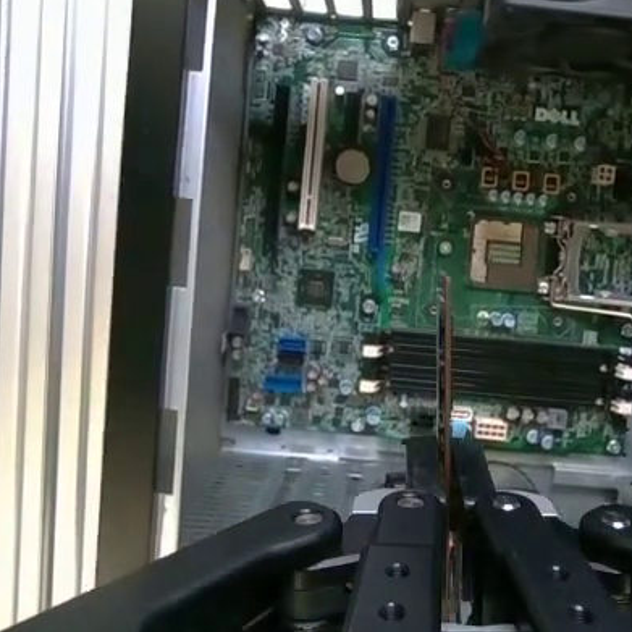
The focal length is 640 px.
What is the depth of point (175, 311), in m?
0.232
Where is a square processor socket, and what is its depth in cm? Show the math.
Pixel: (506, 248)
Edge pixels: (503, 290), (507, 221)
Size in pixels = √((507 − 503)² + (290 − 221)²) = 69 px
Actual size ≈ 4.1 cm
Depth = focal length × actual size / size in pixels = 640 × 4.1 / 69 = 38.0 cm
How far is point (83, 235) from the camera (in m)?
0.392
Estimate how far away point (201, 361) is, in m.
0.330
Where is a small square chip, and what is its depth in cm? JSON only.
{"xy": [312, 283], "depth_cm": 38.4}
